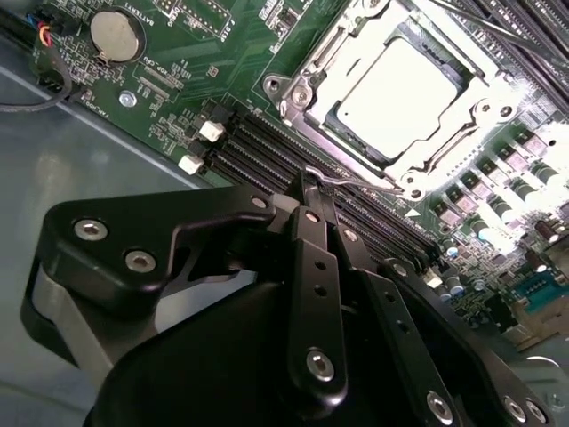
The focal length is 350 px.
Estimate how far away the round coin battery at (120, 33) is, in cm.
15.2
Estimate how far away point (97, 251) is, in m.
0.069
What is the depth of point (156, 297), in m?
0.072
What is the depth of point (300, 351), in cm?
6.5
